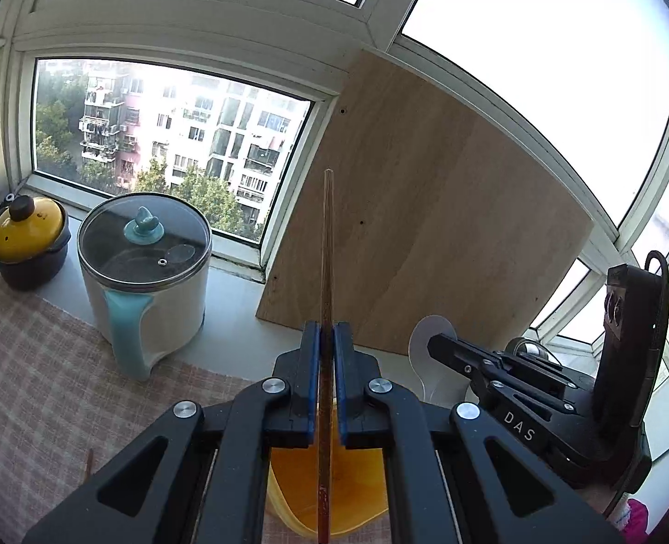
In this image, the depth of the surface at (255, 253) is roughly 523 mm.
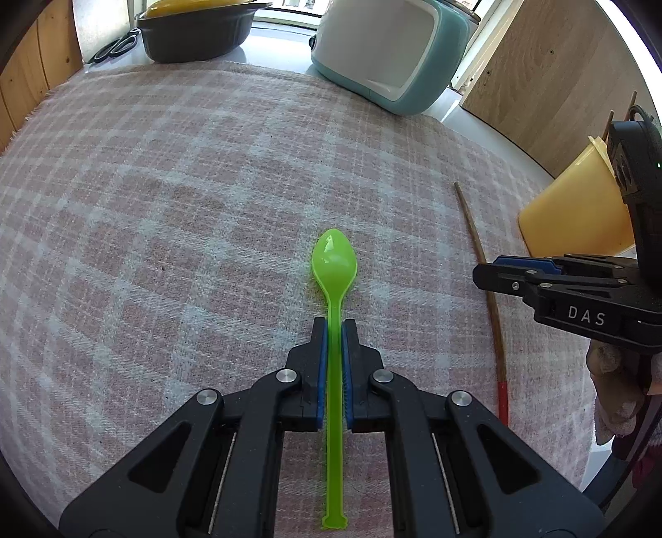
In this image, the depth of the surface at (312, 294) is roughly 136 mm.
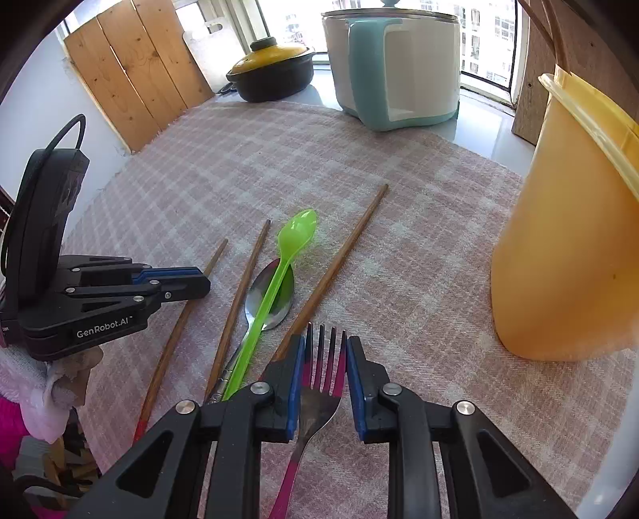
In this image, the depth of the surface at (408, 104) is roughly 205 mm.
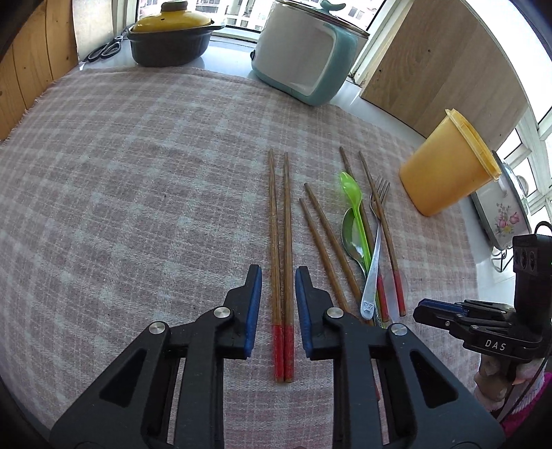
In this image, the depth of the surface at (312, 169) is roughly 236 mm.
